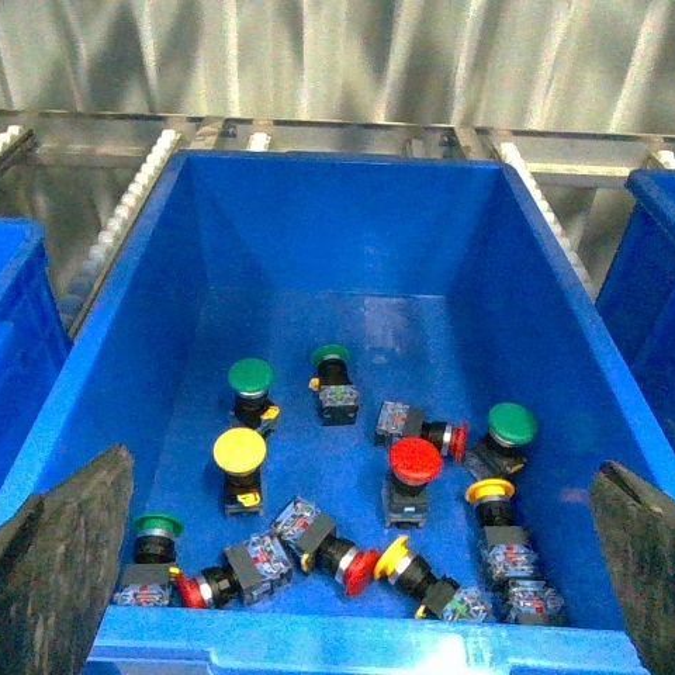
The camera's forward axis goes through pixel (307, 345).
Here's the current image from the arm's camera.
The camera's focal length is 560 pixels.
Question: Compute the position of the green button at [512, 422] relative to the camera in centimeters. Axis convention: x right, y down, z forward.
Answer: (16.3, 6.1, 44.4)

